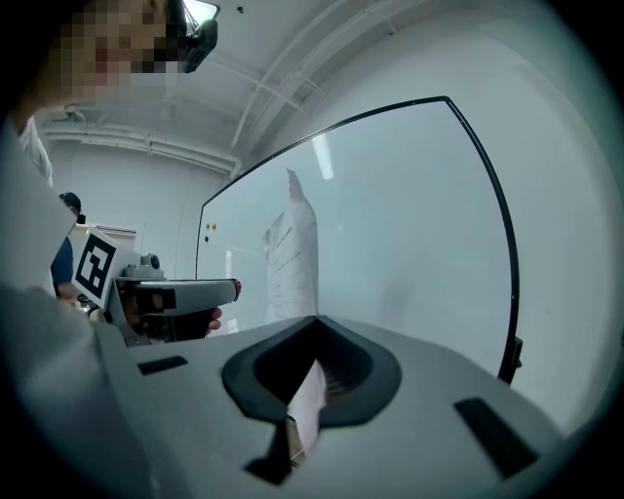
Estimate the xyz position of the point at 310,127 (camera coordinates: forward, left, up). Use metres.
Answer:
(1.163, 0.023, 1.121)

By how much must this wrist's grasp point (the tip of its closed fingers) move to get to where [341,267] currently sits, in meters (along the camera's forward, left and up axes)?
(0.188, -0.066, 0.009)

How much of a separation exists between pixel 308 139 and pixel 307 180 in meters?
0.14

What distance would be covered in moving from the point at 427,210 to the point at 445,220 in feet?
0.12

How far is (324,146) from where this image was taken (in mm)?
346

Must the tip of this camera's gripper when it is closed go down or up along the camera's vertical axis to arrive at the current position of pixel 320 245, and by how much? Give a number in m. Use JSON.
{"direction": "up", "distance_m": 0.055}

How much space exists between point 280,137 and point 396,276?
6.717ft

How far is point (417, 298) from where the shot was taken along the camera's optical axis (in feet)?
0.72

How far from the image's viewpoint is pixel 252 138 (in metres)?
1.72

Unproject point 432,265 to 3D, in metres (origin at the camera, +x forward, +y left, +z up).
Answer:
(0.213, -0.207, -0.034)

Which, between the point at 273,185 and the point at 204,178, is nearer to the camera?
the point at 273,185

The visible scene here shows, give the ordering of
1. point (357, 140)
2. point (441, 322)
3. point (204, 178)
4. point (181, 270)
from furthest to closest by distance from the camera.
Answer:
point (204, 178), point (181, 270), point (357, 140), point (441, 322)

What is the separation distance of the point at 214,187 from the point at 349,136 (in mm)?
2134

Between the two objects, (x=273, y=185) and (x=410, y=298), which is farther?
(x=273, y=185)

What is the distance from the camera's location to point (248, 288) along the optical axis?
0.43 m

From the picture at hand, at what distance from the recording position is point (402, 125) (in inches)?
9.79

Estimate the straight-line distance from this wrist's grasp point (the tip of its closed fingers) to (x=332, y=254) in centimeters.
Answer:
20.9

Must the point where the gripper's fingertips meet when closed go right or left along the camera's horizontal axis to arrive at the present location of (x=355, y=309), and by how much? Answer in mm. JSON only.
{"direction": "right", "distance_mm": 91}

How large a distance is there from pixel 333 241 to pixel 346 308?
0.464 ft

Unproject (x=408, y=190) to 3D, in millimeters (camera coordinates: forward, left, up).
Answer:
(243, -182, 107)

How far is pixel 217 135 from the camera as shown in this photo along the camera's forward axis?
5.276ft

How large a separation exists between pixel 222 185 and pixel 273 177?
196.1cm

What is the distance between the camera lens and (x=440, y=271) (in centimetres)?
20.5

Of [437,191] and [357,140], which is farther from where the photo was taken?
[357,140]

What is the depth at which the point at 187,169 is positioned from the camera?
1486 mm

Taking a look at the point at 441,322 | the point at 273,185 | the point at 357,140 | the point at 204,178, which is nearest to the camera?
the point at 441,322

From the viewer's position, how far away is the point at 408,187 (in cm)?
24.4
